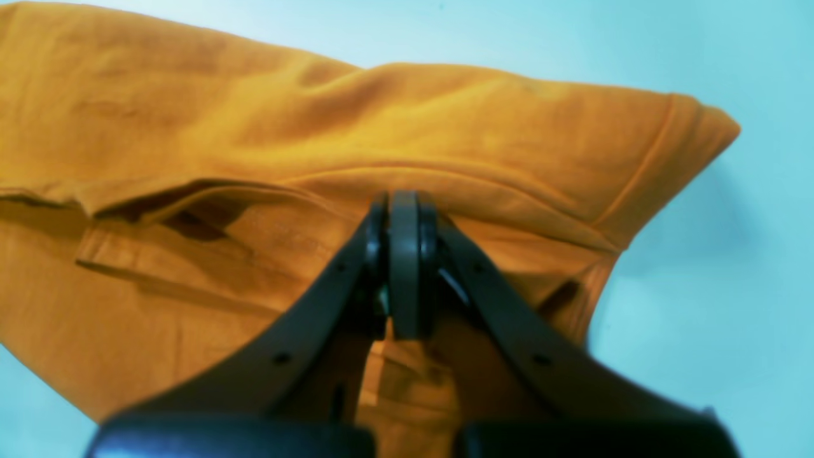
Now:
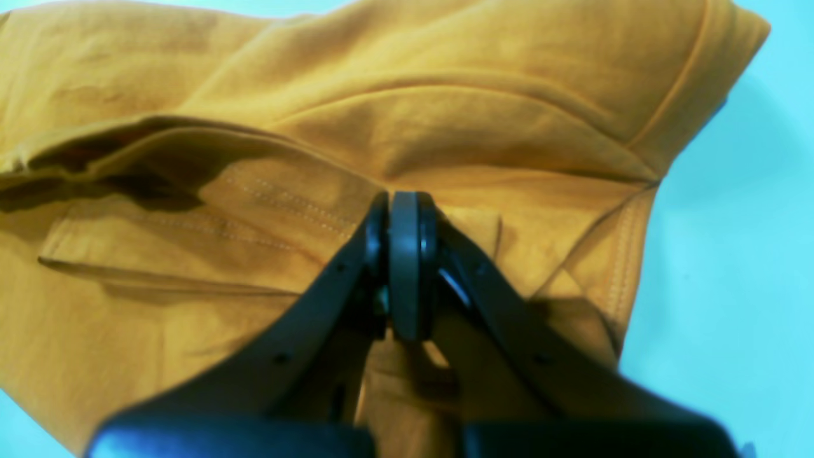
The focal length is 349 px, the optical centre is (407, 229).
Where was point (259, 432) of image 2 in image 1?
on the gripper
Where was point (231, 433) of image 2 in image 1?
on the gripper
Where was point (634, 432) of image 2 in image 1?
on the gripper
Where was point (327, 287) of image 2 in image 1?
on the gripper
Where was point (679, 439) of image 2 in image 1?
on the gripper
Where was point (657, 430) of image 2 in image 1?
on the gripper
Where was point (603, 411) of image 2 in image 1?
on the gripper
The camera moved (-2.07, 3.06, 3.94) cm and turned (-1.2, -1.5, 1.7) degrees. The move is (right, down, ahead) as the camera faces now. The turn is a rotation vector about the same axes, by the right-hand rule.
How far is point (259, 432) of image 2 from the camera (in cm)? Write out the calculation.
Match in image 1: it moves with the camera, so can't triangulate
Depth: about 3.7 cm
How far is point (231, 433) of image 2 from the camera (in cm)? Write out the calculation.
Match in image 1: it moves with the camera, so can't triangulate
Depth: about 3.7 cm
